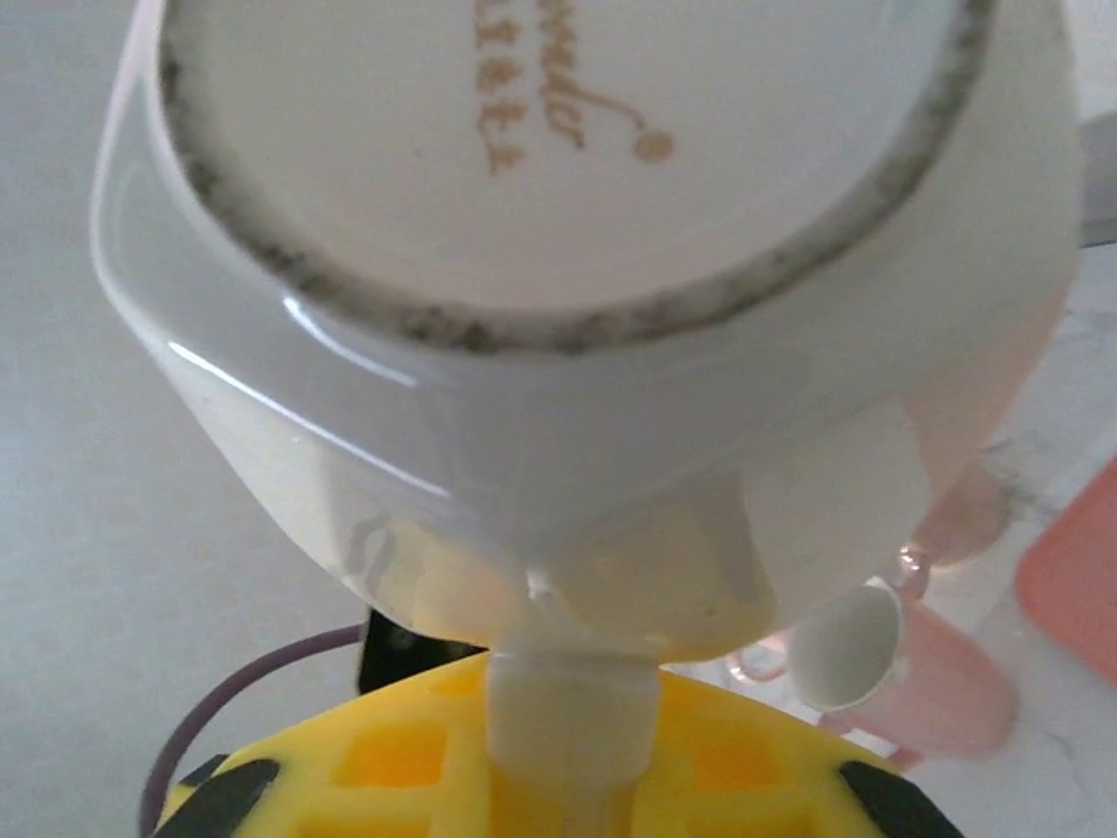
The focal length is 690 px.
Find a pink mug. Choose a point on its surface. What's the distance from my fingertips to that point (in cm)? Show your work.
Where the fingertips would meet: at (562, 689), depth ≈ 9.3 cm
Pink mug: at (885, 671), depth ≈ 35.6 cm
Forward = object depth − fingertip depth = 35.6 − 9.3 = 26.3 cm
Right of the fingertips ≈ 17.0 cm
Down from the fingertips ≈ 9.3 cm
Total distance = √(forward² + right² + down²) = √(26.3² + 17.0² + 9.3²) = 32.7 cm
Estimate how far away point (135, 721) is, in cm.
65.1
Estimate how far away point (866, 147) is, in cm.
5.8
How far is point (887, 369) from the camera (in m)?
0.060
